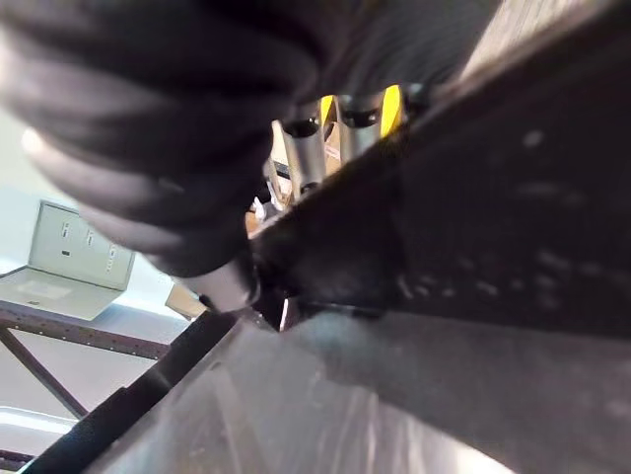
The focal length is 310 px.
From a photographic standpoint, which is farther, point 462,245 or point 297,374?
point 297,374

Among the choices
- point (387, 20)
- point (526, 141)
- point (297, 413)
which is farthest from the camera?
point (297, 413)

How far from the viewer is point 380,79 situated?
8.3 cm

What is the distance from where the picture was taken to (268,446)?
0.085 meters

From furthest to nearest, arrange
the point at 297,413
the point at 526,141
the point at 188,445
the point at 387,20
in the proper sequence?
the point at 188,445
the point at 297,413
the point at 387,20
the point at 526,141

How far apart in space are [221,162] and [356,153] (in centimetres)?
6.5

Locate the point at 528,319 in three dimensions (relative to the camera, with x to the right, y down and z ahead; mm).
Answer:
(45, 13, 62)

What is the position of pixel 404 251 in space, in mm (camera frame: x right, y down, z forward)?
(23, 0, 69)

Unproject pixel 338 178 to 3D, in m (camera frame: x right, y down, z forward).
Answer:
(0.008, -0.016, 0.067)

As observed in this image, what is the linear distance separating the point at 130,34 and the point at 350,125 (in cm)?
7.8

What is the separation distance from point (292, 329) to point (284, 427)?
3.5 cm

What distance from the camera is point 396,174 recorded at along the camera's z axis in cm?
5.7

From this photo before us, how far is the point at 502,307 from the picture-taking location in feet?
0.210

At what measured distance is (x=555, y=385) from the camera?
54 mm

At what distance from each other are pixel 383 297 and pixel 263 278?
0.053 metres

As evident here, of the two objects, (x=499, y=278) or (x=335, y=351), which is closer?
(x=499, y=278)

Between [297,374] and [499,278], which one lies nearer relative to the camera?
[499,278]

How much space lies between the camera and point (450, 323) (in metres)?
0.075

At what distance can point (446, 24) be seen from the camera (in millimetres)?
69

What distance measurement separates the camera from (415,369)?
7.5 cm

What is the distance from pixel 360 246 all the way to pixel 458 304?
2.6cm

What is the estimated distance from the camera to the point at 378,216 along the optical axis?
6.6 centimetres
